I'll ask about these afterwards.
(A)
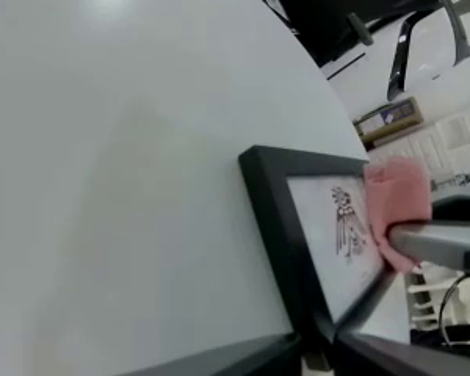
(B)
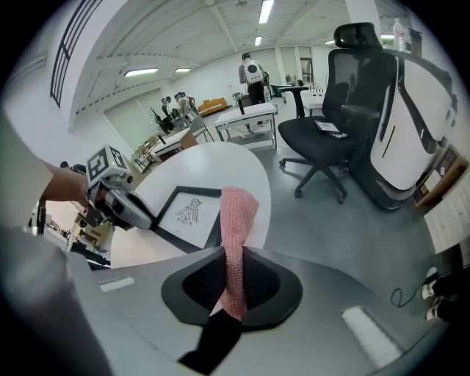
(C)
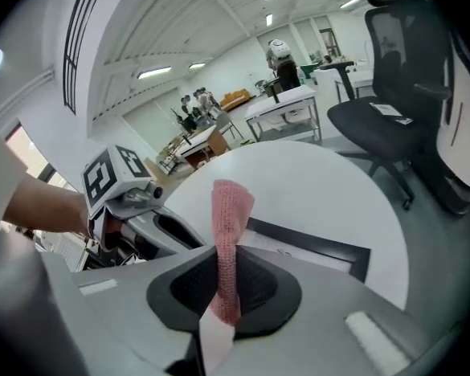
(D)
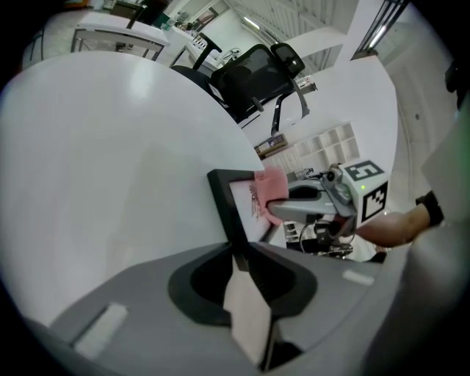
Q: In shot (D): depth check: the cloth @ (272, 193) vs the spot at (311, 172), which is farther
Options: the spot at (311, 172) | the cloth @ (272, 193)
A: the spot at (311, 172)
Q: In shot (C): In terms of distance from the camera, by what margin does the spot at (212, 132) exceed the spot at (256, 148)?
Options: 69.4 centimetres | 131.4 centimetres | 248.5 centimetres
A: 131.4 centimetres
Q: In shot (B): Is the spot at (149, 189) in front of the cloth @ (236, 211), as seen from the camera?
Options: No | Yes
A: No
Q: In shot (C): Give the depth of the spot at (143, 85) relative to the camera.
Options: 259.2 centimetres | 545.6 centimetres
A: 259.2 centimetres
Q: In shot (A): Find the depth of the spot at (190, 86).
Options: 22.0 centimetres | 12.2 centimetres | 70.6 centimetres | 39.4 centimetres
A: 12.2 centimetres
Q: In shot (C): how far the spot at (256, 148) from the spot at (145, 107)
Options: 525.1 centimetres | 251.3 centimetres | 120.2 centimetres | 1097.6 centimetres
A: 525.1 centimetres
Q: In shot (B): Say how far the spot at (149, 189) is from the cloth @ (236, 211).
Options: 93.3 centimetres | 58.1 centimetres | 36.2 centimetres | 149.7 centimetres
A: 36.2 centimetres
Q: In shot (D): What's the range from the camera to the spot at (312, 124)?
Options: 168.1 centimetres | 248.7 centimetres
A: 168.1 centimetres
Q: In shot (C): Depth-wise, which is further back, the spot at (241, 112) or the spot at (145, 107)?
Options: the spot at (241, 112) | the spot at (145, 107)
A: the spot at (241, 112)
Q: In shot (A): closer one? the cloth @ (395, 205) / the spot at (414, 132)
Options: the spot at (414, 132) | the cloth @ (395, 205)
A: the cloth @ (395, 205)
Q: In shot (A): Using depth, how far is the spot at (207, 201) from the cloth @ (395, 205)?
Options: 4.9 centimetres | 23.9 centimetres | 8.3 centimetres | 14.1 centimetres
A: 14.1 centimetres
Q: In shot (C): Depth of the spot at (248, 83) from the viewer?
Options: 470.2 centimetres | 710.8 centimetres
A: 470.2 centimetres
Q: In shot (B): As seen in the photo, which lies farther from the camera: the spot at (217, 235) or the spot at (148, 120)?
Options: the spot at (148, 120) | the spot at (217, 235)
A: the spot at (148, 120)
